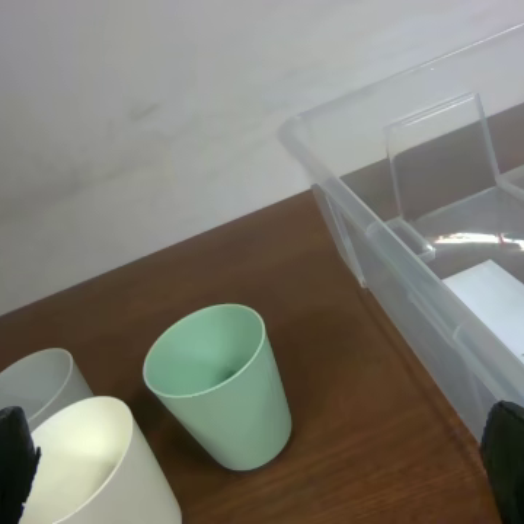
**Where's the cream cup @ <95, 466> relative to you, gripper frame, all three ways?**
102 millimeters left, then 165 millimeters down, then 132 millimeters forward

**How far does the grey cup @ <22, 393> lie from the point of view of this shot?**
341 millimeters

**State whether the grey cup @ <22, 393> appears left or right of the gripper.**
left

